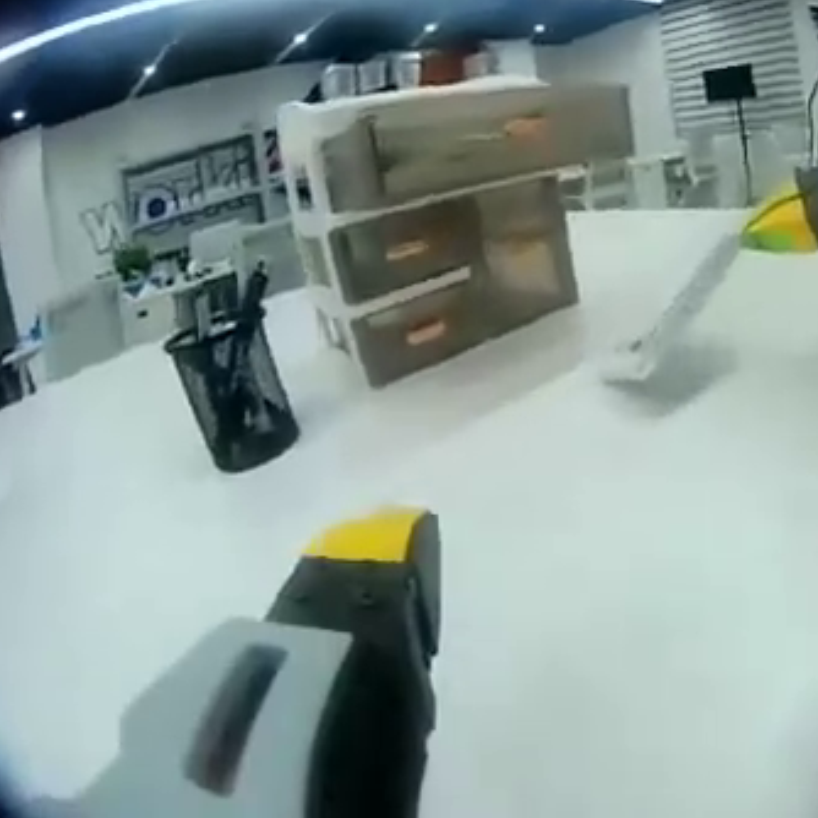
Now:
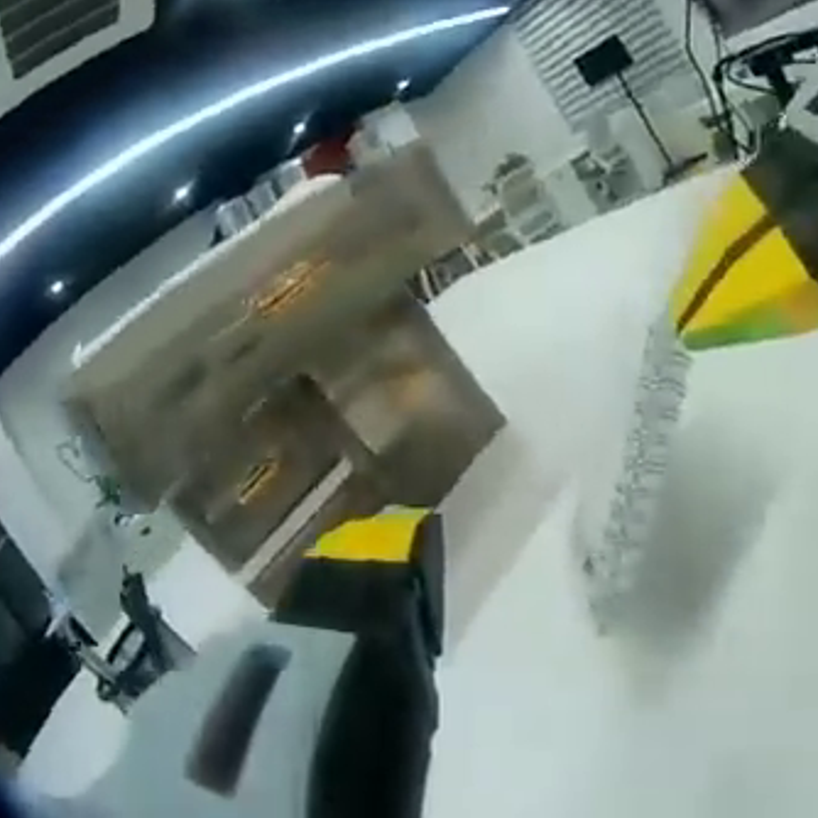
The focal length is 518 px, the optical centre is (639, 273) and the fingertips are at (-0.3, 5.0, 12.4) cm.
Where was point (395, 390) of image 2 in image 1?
[521, 243]
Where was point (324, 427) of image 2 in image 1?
[465, 243]
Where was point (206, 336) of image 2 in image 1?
[447, 134]
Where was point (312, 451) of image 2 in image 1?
[452, 252]
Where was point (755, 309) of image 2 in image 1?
[777, 228]
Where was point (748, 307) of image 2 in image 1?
[774, 226]
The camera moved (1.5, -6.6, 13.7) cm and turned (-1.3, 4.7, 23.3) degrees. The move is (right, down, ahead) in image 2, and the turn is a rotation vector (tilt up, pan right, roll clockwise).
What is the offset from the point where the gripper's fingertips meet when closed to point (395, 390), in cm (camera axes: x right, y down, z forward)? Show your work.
Same point in image 1: (521, 243)
Lens distortion: too large to triangulate
Depth by eye ≈ 31.3 cm
Right of the camera ≈ -16.3 cm
Down from the camera ≈ 7.9 cm
From the fingertips = (right, down, depth) - fingertips = (-16.3, 7.9, 31.3) - (-0.3, 5.0, 12.4) = (-16.0, 2.9, 18.9) cm
If I closed now, would that point be between the fingertips? no
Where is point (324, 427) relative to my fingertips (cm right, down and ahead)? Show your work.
Same point in image 1: (465, 243)
Lens distortion: too large to triangulate
Depth by eye ≈ 26.6 cm
Right of the camera ≈ -19.4 cm
Down from the camera ≈ 9.5 cm
From the fingertips = (right, down, depth) - fingertips = (-19.4, 9.5, 26.6) - (-0.3, 5.0, 12.4) = (-19.1, 4.5, 14.2) cm
If I closed now, would that point be between the fingertips? no
